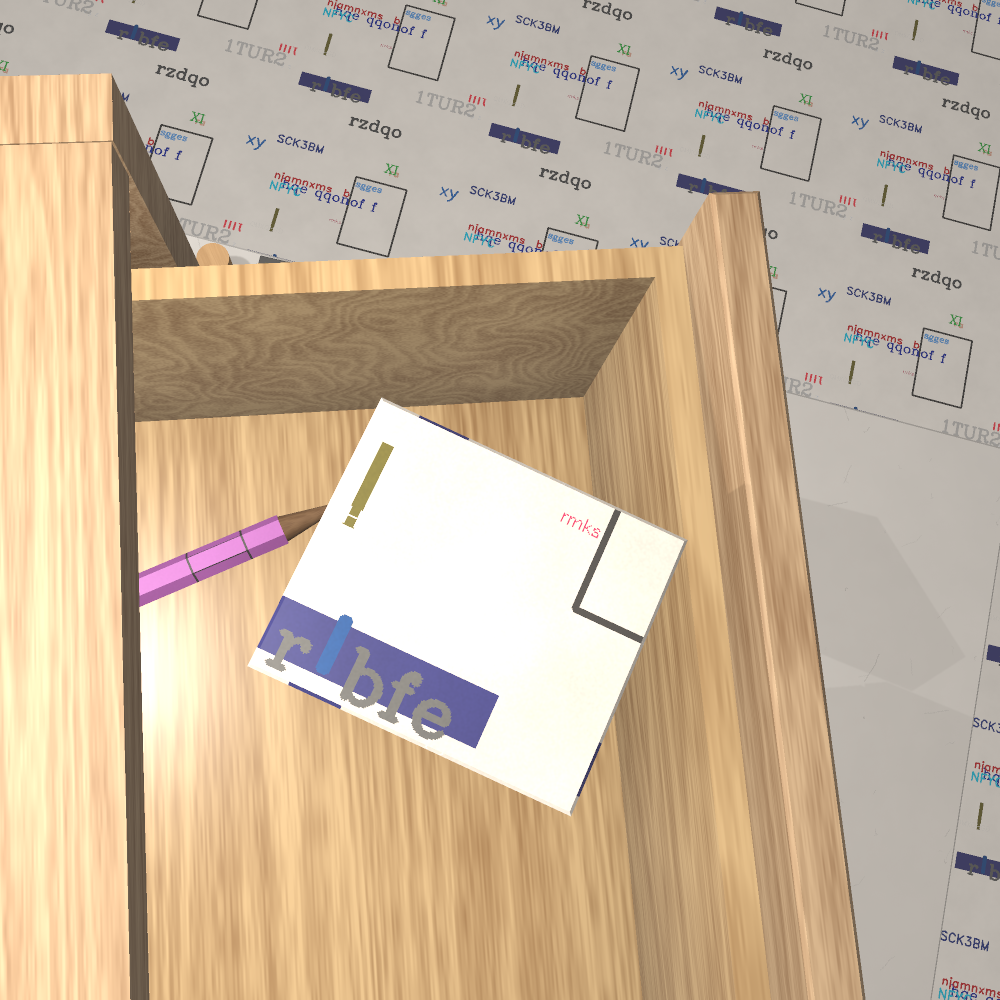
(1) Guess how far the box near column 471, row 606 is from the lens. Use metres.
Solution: 0.24 metres.
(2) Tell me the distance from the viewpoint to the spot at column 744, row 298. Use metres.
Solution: 0.25 metres.
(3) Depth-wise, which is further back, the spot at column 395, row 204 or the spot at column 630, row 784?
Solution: The spot at column 395, row 204.
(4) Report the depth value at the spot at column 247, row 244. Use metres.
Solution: 1.80 metres.
